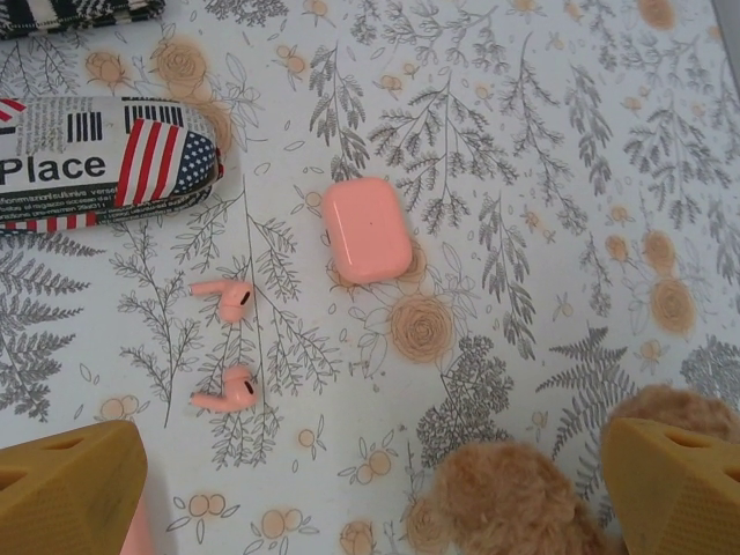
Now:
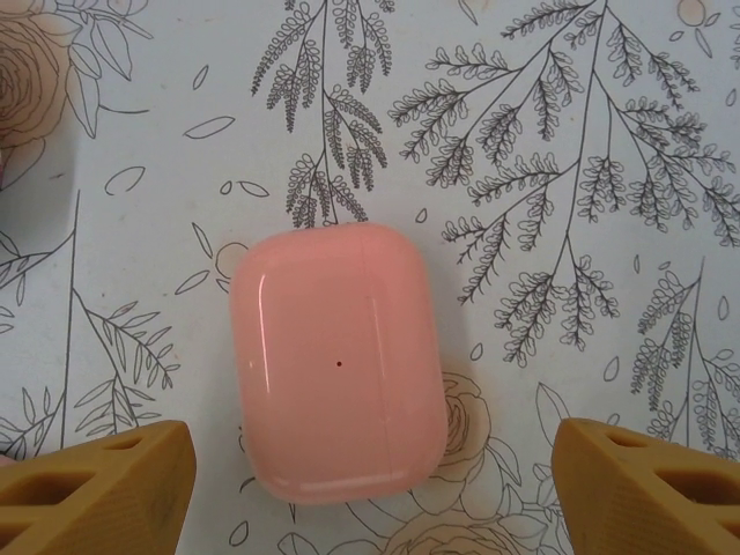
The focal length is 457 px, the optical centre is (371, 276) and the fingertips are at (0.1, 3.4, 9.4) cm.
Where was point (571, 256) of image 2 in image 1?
[448, 191]
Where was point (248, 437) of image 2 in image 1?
[337, 259]
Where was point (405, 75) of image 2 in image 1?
[371, 122]
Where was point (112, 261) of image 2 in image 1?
[262, 202]
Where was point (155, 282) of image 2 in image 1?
[281, 209]
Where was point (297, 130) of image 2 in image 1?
[331, 145]
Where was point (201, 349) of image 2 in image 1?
[305, 236]
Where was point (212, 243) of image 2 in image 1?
[303, 192]
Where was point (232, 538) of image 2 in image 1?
[329, 310]
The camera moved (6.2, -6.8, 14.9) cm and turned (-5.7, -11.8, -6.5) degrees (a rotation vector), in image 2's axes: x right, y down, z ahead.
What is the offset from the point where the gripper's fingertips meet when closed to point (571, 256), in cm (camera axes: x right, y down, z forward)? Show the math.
Match in image 1: (448, 191)
Lens distortion: small
Corrected for the turn = (448, 191) rotated by (5.7, 11.8, 6.5) degrees = (566, 152)
Disparity in y = 152 − 256 = -104 px
Pixels from centre = 152 − 276 = -124 px
Depth = (focal length × move down − pixels from centre × move ahead) / disparity = (457 × (-6.8) − (-124) × 14.9) / (-104) = (-3107.6 − (-1847.6)) / (-104) = -1260 / (-104) = 12.1 cm
Right of the camera = (x − centre x) × depth / focal length = (571 − 371) × 12.1 / 457 = 5.3 cm
Down from the camera = (y − centre y) × depth / focal length = (256 − 276) × 12.1 / 457 = -0.5 cm
Offset = (right, down, depth) − fingertips = (5.3, -0.5, 12.1) − (0.1, 3.4, 9.4) = (5.2, -3.9, 2.7) cm
Is that point where the fingertips would close? no
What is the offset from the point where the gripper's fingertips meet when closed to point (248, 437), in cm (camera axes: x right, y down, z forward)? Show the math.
Match in image 1: (337, 259)
Lens distortion: small
Corrected for the turn = (337, 259) rotated by (5.7, 11.8, 6.5) degrees = (436, 214)
Disparity in y = 214 − 437 = -223 px
Pixels from centre = 214 − 276 = -62 px
Depth = (focal length × move down − pixels from centre × move ahead) / disparity = (457 × (-6.8) − (-62) × 14.9) / (-223) = (-3107.6 − (-923.8)) / (-223) = -2183.8 / (-223) = 9.8 cm
Right of the camera = (x − centre x) × depth / focal length = (248 − 371) × 9.8 / 457 = -2.6 cm
Down from the camera = (y − centre y) × depth / focal length = (437 − 276) × 9.8 / 457 = 3.5 cm
Offset = (right, down, depth) − fingertips = (-2.6, 3.5, 9.8) − (0.1, 3.4, 9.4) = (-2.7, 0.1, 0.4) cm
Is that point where the fingertips would close? maybe
